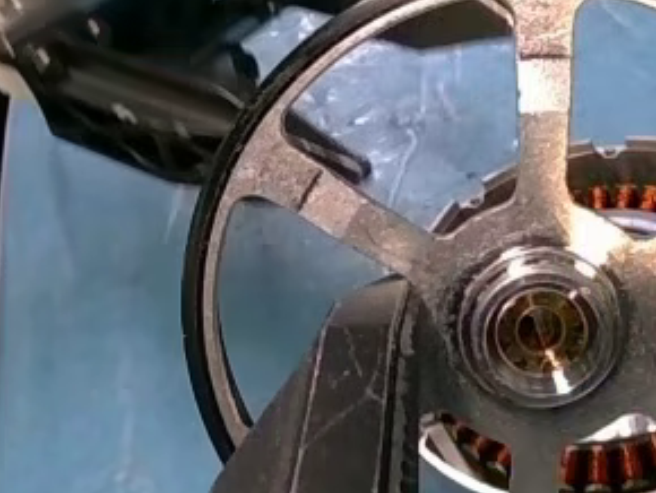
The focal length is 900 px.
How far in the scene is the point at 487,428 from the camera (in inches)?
3.92

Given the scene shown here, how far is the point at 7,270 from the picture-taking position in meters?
0.34

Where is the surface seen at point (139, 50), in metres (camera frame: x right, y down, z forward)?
(-0.044, -0.046, 0.215)

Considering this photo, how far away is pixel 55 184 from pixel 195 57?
15.8cm

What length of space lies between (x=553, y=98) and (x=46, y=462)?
0.21 meters

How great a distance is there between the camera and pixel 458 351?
3.86 inches

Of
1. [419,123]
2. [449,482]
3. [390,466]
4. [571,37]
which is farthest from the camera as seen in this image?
[419,123]

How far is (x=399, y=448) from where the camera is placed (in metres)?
0.07

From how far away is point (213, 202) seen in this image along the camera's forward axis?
0.10m

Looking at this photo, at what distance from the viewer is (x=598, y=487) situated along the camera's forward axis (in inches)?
4.95

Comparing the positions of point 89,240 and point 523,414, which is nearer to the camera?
point 523,414

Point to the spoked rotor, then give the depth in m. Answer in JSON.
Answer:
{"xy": [544, 7], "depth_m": 0.093}

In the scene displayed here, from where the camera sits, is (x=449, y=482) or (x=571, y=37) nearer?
(x=571, y=37)

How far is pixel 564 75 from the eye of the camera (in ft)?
0.31

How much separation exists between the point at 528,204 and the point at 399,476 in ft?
0.13

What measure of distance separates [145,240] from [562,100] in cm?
24.1

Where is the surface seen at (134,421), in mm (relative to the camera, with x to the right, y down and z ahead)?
(-54, 49, 261)

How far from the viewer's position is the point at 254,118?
0.10 m
